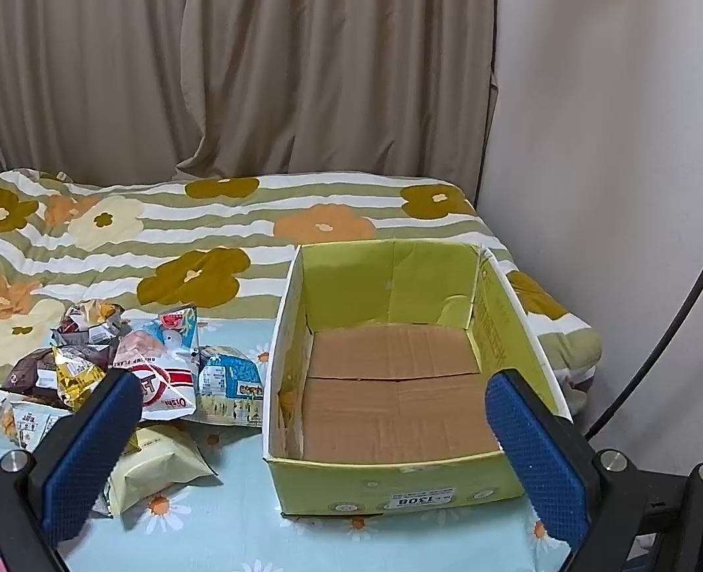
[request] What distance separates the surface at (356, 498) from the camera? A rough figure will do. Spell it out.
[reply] twelve inches
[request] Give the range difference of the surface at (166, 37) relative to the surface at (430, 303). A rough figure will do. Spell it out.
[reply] twenty-five inches
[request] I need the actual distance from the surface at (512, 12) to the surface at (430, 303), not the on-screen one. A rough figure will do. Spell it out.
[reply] forty-six inches
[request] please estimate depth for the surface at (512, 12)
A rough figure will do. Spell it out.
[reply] forty-three inches
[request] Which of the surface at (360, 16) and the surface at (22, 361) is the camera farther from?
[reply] the surface at (360, 16)
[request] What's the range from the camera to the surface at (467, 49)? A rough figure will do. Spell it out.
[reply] fifty-one inches
